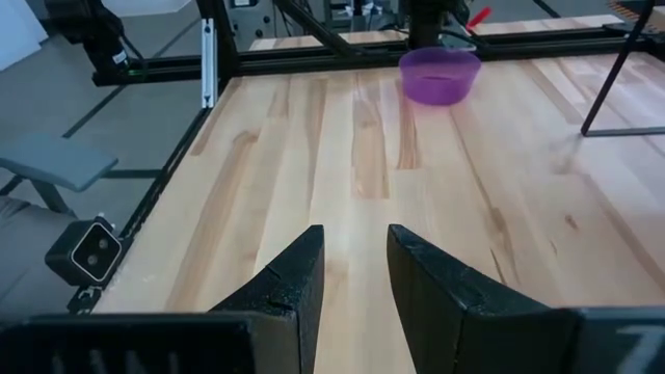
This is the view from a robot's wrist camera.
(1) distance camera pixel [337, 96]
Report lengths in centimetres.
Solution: 54 cm
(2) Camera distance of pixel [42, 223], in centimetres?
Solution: 63 cm
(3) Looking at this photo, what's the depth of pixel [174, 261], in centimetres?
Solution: 33 cm
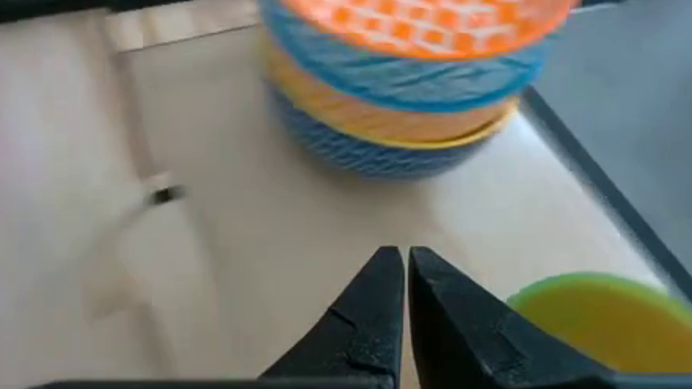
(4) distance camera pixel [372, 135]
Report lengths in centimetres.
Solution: 19 cm
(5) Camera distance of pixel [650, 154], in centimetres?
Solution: 165 cm
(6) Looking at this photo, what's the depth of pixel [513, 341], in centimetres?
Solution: 7 cm
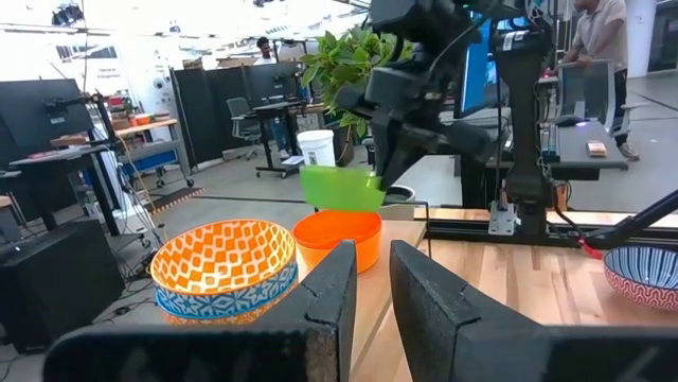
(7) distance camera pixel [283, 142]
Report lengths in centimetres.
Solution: 514 cm
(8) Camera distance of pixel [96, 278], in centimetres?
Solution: 221 cm
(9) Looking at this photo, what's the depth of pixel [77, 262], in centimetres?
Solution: 210 cm
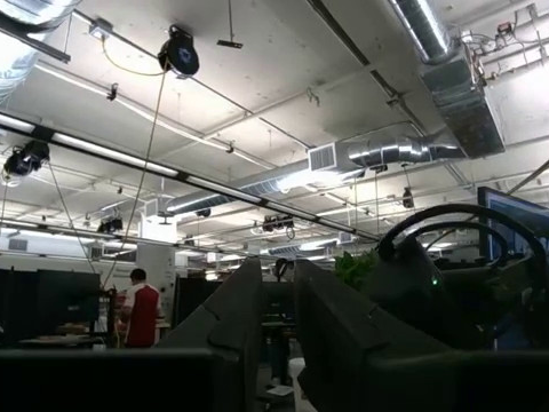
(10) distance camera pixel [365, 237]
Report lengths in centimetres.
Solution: 548 cm
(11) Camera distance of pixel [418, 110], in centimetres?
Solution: 350 cm
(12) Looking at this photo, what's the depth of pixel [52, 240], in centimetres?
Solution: 481 cm
